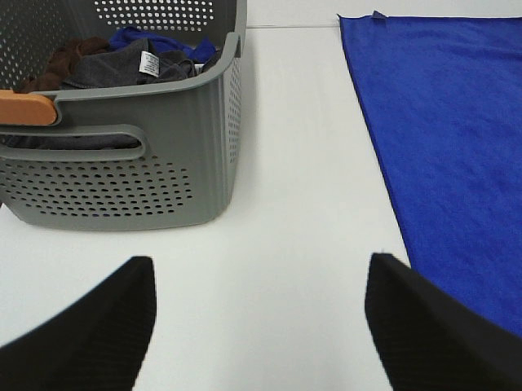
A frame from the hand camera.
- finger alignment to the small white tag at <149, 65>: Left by 13 centimetres, up by 2 centimetres
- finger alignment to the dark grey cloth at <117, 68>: Left by 17 centimetres, up by 2 centimetres
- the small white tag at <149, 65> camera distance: 50 centimetres
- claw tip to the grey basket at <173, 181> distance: 25 centimetres
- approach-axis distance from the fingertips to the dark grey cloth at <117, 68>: 40 centimetres
